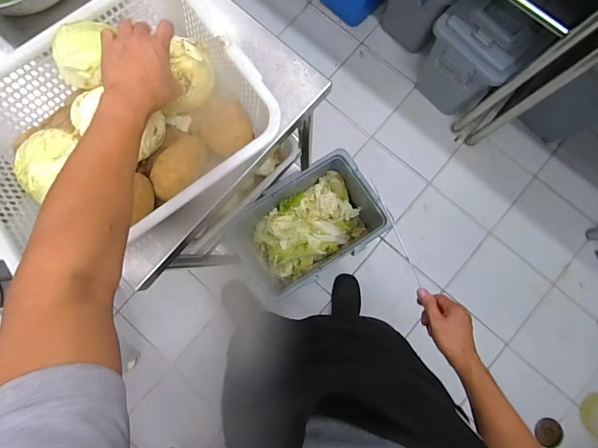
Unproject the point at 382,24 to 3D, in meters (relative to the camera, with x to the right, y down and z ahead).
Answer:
(0.373, -0.896, 1.543)

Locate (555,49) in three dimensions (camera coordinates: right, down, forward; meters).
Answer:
(0.686, -0.470, 0.939)

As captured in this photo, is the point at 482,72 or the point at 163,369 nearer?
the point at 482,72

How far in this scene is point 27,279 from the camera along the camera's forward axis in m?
0.280

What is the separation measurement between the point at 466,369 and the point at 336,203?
63.3cm

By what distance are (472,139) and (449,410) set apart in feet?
3.452

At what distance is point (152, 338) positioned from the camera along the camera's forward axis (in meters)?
1.528

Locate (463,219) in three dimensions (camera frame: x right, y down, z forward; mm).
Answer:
(717, -27, 1590)

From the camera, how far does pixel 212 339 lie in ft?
5.155

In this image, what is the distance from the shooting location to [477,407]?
54.7cm

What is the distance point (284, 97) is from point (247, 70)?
0.443 ft

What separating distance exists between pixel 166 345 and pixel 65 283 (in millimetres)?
1381

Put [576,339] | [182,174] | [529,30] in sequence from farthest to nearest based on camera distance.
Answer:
[576,339] → [529,30] → [182,174]

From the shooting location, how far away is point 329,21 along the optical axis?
161.4 centimetres

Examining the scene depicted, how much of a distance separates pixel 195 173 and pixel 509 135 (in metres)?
1.444

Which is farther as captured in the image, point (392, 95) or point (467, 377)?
point (392, 95)

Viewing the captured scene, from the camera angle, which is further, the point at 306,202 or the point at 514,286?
the point at 514,286

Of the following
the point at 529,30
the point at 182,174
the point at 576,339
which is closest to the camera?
the point at 182,174

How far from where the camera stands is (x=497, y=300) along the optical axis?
151.7 cm

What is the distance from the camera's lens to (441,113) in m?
1.534

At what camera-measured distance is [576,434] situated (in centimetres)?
143.4

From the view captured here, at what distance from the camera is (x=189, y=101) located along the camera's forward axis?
597mm

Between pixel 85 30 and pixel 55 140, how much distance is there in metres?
0.166
